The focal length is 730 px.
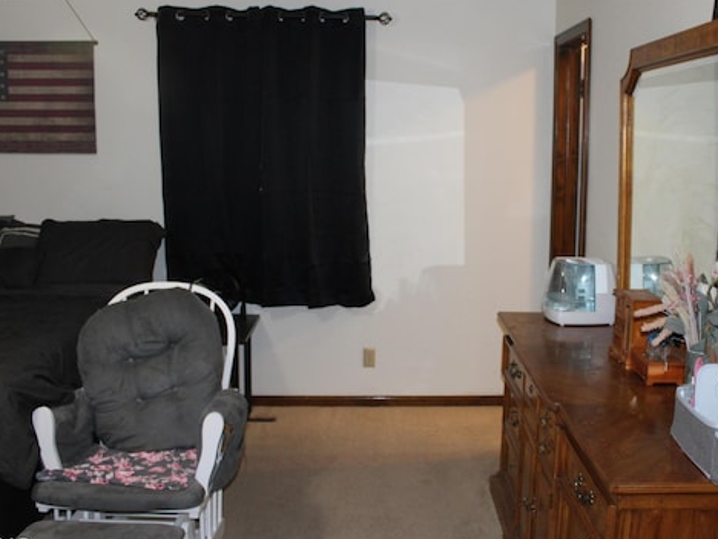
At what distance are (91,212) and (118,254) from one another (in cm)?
54

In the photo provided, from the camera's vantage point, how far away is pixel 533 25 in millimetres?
3901

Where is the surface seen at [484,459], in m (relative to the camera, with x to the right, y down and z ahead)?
(0.60, 0.91, 3.50)

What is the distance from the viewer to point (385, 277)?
4.14 m

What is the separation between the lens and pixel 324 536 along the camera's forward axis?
2.85 meters

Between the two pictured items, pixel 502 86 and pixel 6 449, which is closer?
pixel 6 449

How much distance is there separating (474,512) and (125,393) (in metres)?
1.46

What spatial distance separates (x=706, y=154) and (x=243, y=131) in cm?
251

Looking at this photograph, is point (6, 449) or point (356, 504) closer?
point (6, 449)

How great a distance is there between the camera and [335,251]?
401cm

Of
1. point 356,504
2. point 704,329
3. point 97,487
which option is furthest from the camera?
point 356,504

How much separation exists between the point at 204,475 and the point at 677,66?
6.42 feet

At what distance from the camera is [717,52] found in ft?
6.38

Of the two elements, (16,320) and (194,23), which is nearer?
(16,320)

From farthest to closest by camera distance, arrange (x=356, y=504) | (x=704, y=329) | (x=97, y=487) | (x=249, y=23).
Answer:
(x=249, y=23) → (x=356, y=504) → (x=97, y=487) → (x=704, y=329)

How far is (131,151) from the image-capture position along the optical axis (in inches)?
163

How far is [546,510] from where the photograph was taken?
81.2 inches

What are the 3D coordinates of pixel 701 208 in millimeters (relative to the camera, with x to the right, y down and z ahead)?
(1005, -180, 2089)

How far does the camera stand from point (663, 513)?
1.48 metres

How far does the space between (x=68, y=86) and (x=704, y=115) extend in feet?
10.9

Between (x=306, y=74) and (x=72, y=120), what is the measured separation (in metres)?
1.33

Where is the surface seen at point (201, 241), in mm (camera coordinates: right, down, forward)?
(-845, -151, 4024)

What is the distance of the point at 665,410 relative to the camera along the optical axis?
6.04 feet
